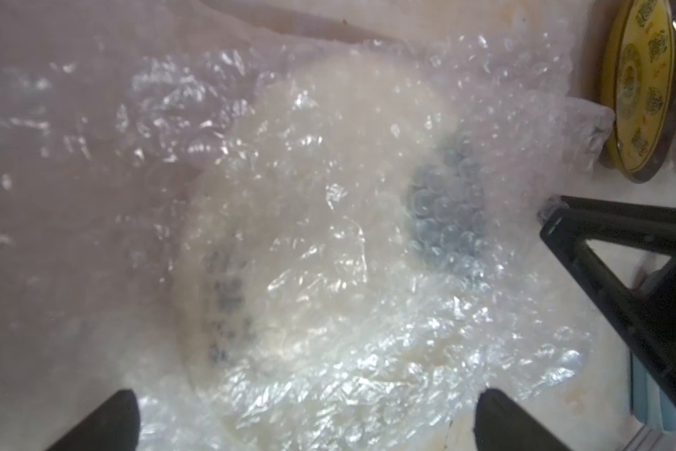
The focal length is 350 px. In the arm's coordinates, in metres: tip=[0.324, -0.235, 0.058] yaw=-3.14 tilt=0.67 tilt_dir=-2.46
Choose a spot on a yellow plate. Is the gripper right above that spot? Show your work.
Yellow plate: at (642, 79)
Spot straight below the gripper: (243, 347)
Error right in the image ~ 0.354 m
Error up in the image ~ 0.142 m
Image right, in the arm's axes = (cos(yaw), sin(yaw)) = (cos(-3.14), sin(-3.14)) = (-1.000, -0.002)
Image up, in the arm's axes = (-sin(yaw), cos(yaw)) = (0.002, -1.000)
Move = error right * image right + error up * image up = 0.354 * (-1.000, -0.002) + 0.142 * (0.002, -1.000) = (-0.354, -0.143) m
New position = tip + move = (0.324, -0.235) + (-0.354, -0.143) = (-0.030, -0.378) m
Distance to move = sqrt((-0.354)**2 + (-0.143)**2) = 0.382 m
Lined up (within 0.02 m)? 0.382 >= 0.02, so no
